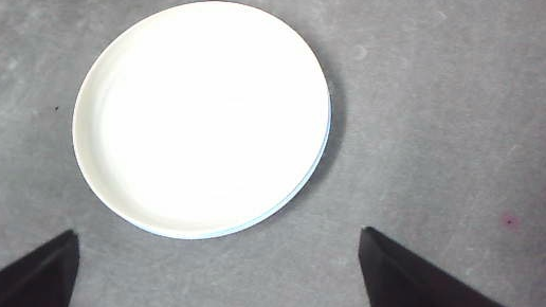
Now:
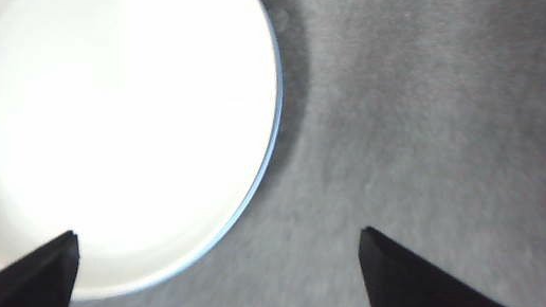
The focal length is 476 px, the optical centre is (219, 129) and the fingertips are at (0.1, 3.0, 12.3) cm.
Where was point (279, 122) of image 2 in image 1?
[324, 148]
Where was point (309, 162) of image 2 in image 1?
[340, 178]
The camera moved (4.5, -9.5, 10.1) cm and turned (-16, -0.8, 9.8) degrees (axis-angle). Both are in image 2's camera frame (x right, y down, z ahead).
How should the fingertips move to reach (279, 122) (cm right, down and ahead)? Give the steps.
Same point in image 1: (324, 148)
Lens distortion: small
Without the rotation = (324, 148) rotated by (16, 0.8, -9.8) degrees = (325, -6)
Parallax in y = -6 − 122 = -128 px
Pixels from centre = -6 − 129 = -135 px
Depth = (focal length × move down − pixels from centre × move ahead) ÷ parallax = (476 × (-9.5) − (-135) × 10.1) ÷ (-128) = (-4522 − (-1363.5)) ÷ (-128) = -3158.5 ÷ (-128) = 24.7 cm
Right of the camera = (x − centre x) × depth ÷ focal length = (279 − 219) × 24.7 ÷ 476 = 3.1 cm
Down from the camera = (y − centre y) × depth ÷ focal length = (122 − 129) × 24.7 ÷ 476 = -0.4 cm
From the fingertips = (right, down, depth) − fingertips = (3.1, -0.4, 24.7) − (0.1, 3.0, 12.3) = (3.0, -3.4, 12.4) cm
If I closed now, would that point be between the fingertips? no
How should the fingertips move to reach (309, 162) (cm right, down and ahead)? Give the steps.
Same point in image 1: (340, 178)
Lens distortion: small
Without the rotation = (340, 178) rotated by (16, 0.8, -9.8) degrees = (344, 22)
Parallax in y = 22 − 162 = -140 px
Pixels from centre = 22 − 129 = -107 px
Depth = (focal length × move down − pixels from centre × move ahead) ÷ parallax = (476 × (-9.5) − (-107) × 10.1) ÷ (-140) = (-4522 − (-1080.7)) ÷ (-140) = -3441.3 ÷ (-140) = 24.6 cm
Right of the camera = (x − centre x) × depth ÷ focal length = (309 − 219) × 24.6 ÷ 476 = 4.7 cm
Down from the camera = (y − centre y) × depth ÷ focal length = (162 − 129) × 24.6 ÷ 476 = 1.7 cm
From the fingertips = (right, down, depth) − fingertips = (4.7, 1.7, 24.6) − (0.1, 3.0, 12.3) = (4.6, -1.3, 12.3) cm
If I closed now, would that point be between the fingertips? no
